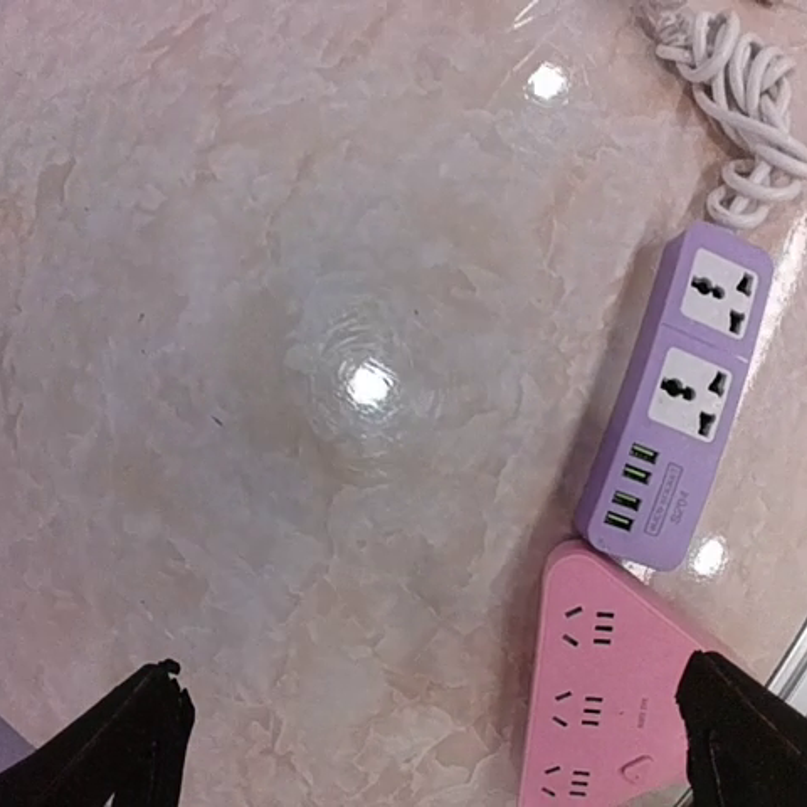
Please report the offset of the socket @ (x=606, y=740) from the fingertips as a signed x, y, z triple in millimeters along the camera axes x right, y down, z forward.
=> [84, 105, 143]
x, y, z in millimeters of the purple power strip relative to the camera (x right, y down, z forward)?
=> [108, 11, 246]
